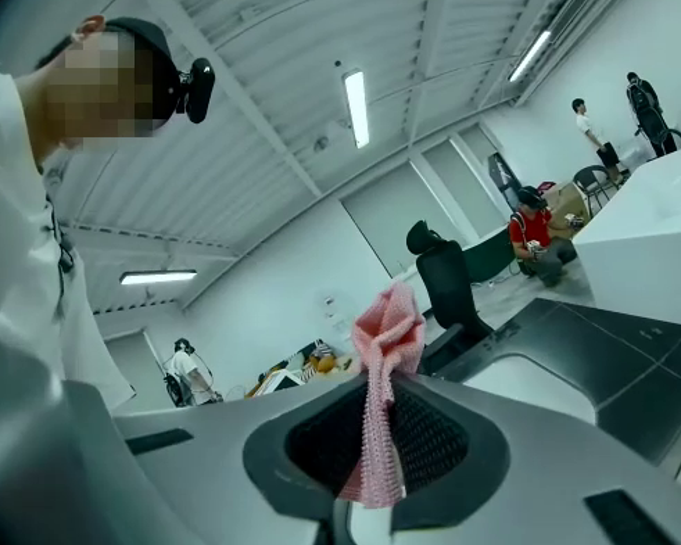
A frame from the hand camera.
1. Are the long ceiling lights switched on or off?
The long ceiling lights are switched on.
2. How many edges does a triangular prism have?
Nine edges
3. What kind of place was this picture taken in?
It was taken in a large indoor room with white walls and a ribbed ceiling, like a workshop or lab.
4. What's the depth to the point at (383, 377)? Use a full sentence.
From the lens, the point at (383, 377) is about 10 cm away.
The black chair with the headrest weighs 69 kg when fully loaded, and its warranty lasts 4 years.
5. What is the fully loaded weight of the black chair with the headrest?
It weighs 69 kg when fully loaded.
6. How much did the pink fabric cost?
The photo can't tell me that.
